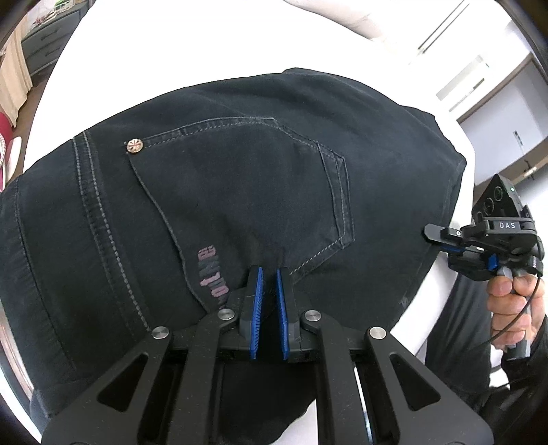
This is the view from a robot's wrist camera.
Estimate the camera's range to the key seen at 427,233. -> No key in view
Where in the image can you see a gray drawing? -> Not in frame
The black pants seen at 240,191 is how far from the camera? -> 0.131m
